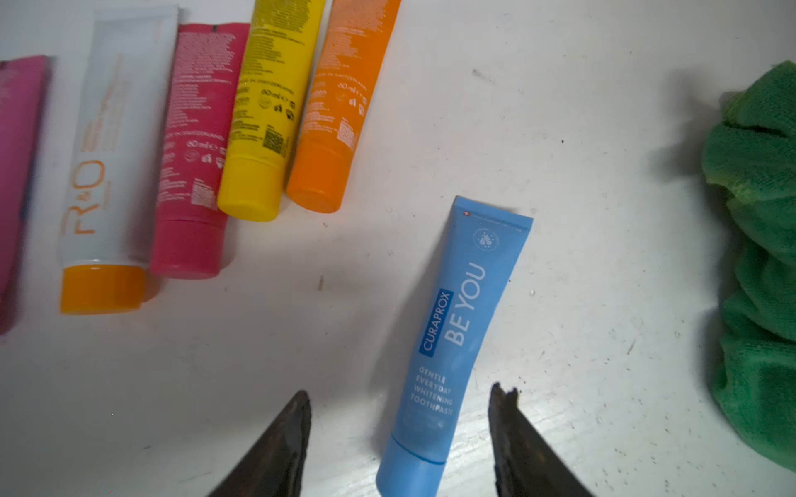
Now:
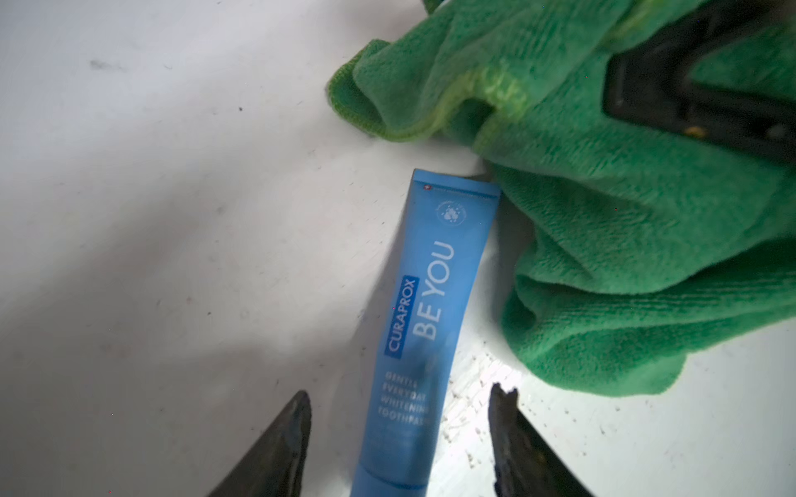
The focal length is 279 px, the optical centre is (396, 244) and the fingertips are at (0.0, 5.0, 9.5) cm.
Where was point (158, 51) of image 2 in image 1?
[516, 77]
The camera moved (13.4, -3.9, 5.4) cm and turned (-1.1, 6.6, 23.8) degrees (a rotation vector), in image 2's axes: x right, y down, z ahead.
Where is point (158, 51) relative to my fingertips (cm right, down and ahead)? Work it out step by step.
Match in image 1: (516, 77)
Lens distortion: small
Corrected for the turn = (516, 77) rotated by (1.1, -6.6, -23.8) degrees = (406, 47)
Parallax in x = 406 - 158 = 248 px
Pixels from centre = 406 - 396 = 10 px
Depth = (focal length * move right - pixels from centre * move ahead) / parallax = (279 * 13.4 - 10 * 5.4) / 248 = (3738.6 - 54) / 248 = 3684.6 / 248 = 14.9 cm
Right of the camera ≈ -12.8 cm
Down from the camera ≈ -9.7 cm
Offset = (right, down, depth) - fingertips = (-12.8, -9.7, 14.9) - (0.0, 5.0, 9.5) = (-12.8, -14.7, 5.4) cm
Between the fingers? no
